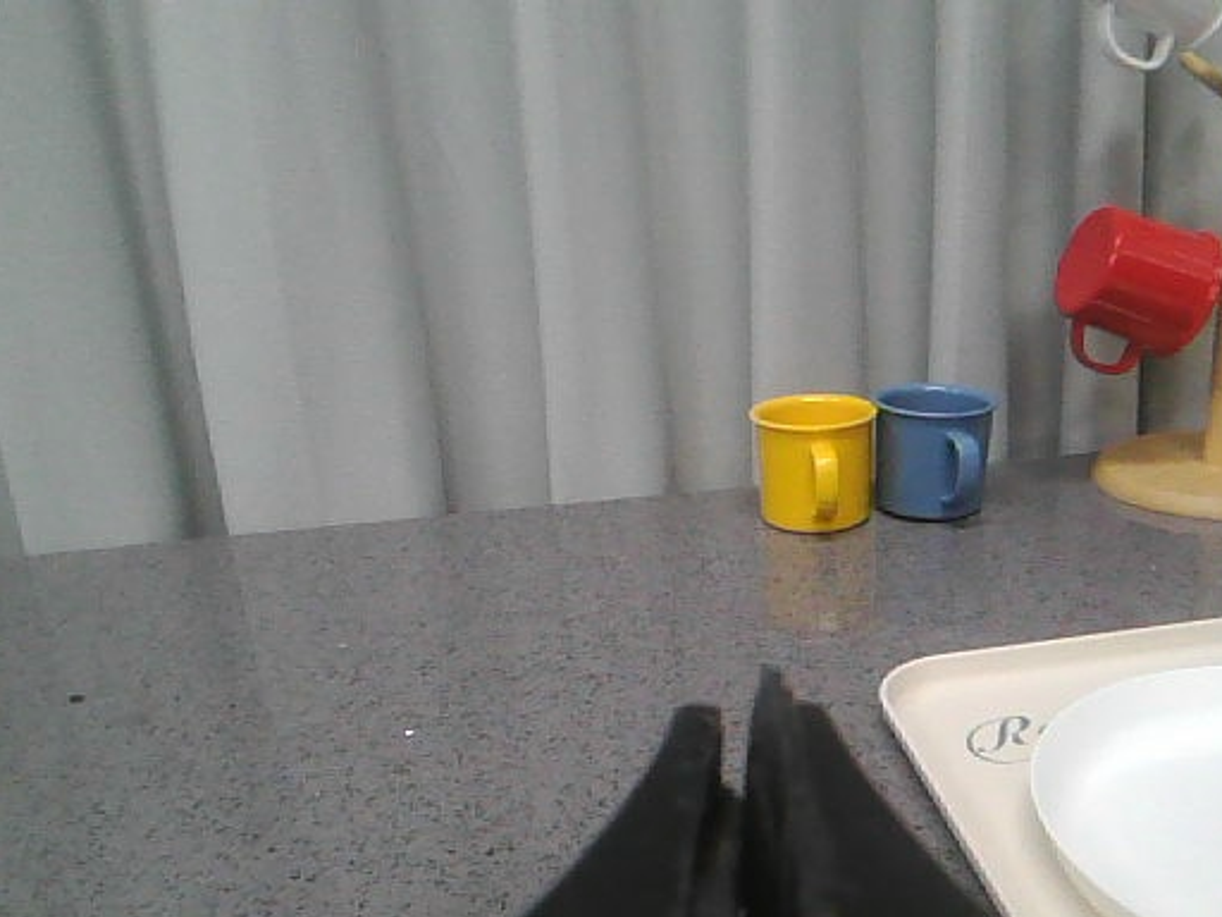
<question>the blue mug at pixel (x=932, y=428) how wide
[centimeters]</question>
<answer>6.7 cm</answer>
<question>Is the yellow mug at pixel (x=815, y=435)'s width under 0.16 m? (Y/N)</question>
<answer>Y</answer>
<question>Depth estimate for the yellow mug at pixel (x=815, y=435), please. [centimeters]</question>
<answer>66.4 cm</answer>
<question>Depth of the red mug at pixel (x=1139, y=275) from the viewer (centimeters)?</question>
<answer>65.8 cm</answer>
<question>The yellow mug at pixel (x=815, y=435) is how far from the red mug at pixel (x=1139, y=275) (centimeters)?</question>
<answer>20.2 cm</answer>
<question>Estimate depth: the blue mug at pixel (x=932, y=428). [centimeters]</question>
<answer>68.0 cm</answer>
